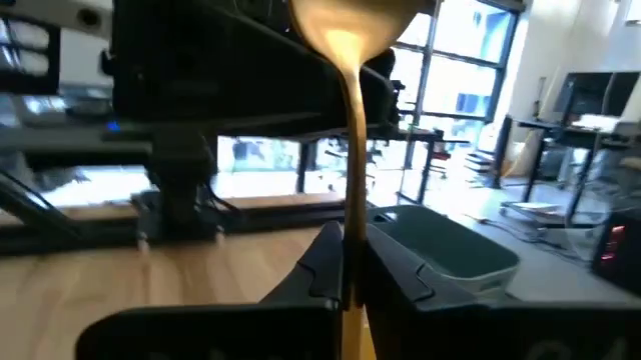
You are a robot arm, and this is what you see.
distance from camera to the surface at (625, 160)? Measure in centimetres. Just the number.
242.2
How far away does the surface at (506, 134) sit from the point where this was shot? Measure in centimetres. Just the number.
405.3
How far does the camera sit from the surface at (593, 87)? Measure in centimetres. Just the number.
260.2
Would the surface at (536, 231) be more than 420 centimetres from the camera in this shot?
No
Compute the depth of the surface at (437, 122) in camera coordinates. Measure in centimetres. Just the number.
465.4
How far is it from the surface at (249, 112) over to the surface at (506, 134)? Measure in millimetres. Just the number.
4604
